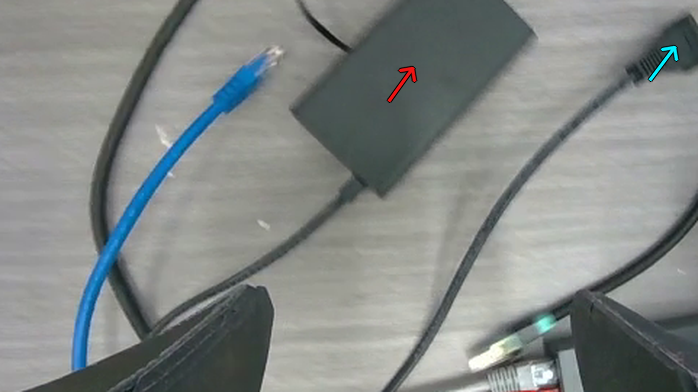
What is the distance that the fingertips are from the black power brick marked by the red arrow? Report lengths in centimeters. 14.0 cm
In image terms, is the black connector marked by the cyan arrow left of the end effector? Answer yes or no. no
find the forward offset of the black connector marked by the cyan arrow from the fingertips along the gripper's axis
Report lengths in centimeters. 17.4 cm
